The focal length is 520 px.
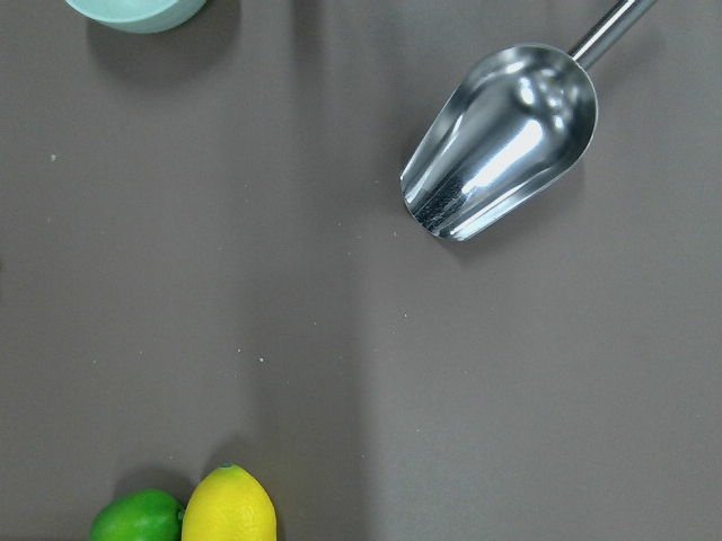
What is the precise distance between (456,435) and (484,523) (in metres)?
0.066

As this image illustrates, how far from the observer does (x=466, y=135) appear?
1.222 ft

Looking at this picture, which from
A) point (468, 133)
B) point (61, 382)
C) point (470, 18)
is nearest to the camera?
point (468, 133)

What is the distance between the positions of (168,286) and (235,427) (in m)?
0.124

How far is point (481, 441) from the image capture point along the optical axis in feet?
1.266

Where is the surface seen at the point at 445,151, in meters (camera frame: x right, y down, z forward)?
(0.060, -0.085, 0.376)

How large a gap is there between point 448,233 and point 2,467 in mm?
411

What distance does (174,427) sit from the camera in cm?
41.4

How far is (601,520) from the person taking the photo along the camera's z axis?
1.225 feet

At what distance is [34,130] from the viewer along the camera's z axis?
441 mm

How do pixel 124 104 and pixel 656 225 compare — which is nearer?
pixel 656 225

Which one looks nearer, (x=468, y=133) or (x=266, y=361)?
(x=468, y=133)

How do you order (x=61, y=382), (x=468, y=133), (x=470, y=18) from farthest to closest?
(x=61, y=382)
(x=470, y=18)
(x=468, y=133)

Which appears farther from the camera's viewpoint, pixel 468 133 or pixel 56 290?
pixel 56 290

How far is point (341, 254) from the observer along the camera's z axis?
40.5cm

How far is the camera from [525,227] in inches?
15.32

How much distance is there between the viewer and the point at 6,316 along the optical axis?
0.436 m

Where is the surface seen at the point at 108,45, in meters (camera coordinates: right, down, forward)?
(-0.213, -0.188, 0.437)

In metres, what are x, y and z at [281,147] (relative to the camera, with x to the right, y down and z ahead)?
(-0.064, -0.097, 0.414)

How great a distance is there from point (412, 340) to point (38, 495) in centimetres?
33.1

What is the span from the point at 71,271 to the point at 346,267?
0.754ft

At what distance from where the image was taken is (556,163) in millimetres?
362

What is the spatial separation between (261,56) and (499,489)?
382 mm
